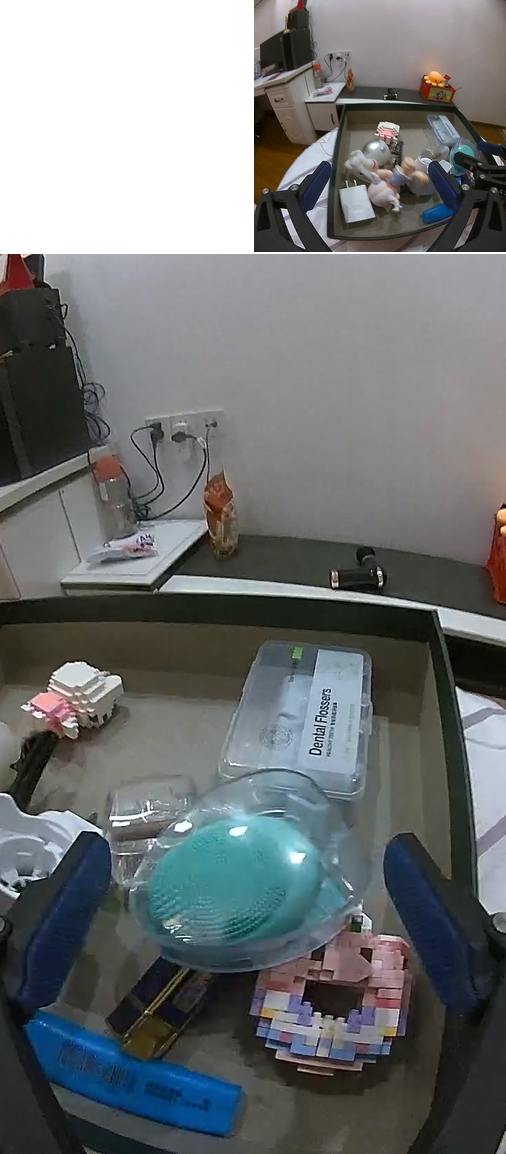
As the crow flies, the surface at (321, 81) to the surface at (417, 180) is 1226 mm.
In the real scene, the dark shelf @ (401, 94) and the white-pink block model @ (388, 129) are separated by 941 mm, point to point.
The white-pink block model @ (388, 129) appears at a camera distance of 226 mm.
Between the silver ball @ (375, 151) and the dark-rimmed tray @ (335, 155), the distance is 56 mm.
